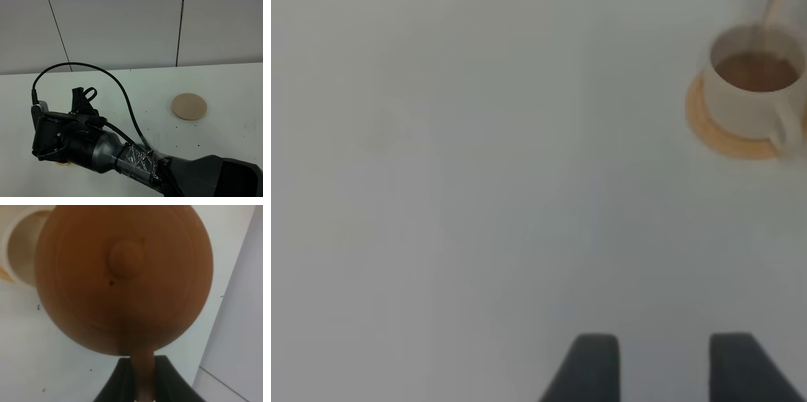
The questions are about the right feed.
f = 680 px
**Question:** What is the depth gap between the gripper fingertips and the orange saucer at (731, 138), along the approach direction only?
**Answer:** 0.112 metres from the fingertips.

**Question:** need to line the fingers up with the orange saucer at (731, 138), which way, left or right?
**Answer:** Hmm, right.

